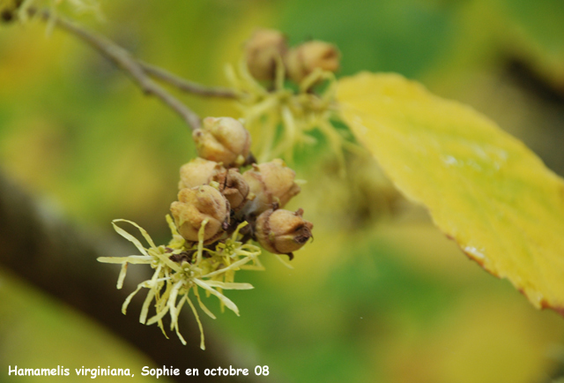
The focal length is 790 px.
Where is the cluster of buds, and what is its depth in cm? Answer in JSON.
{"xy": [237, 191], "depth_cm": 13.1}
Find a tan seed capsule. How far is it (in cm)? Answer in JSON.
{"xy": [200, 212], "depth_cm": 12.4}
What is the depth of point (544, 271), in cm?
14.4
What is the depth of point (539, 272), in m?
0.143
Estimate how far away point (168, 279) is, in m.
0.126
